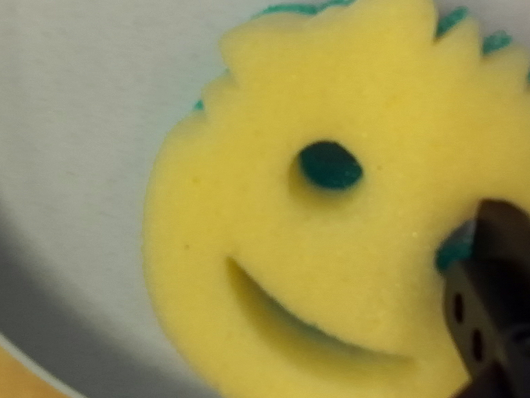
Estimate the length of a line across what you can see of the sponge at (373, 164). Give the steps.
True size ≈ 9.6 cm
Endpoints: (222, 395), (470, 17)
Apparent size = √((470 - 222)² + (395 - 17)²) = 452 px
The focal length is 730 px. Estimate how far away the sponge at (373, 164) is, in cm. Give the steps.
Distance = focal length × true size / apparent size = 730 × 9.6 / 452 = 15.5 cm
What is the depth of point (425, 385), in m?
0.16
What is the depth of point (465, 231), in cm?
15.4
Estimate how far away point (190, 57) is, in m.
0.18
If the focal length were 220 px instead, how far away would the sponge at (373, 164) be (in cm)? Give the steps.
Distance = focal length × true size / apparent size = 220 × 9.6 / 452 = 4.7 cm
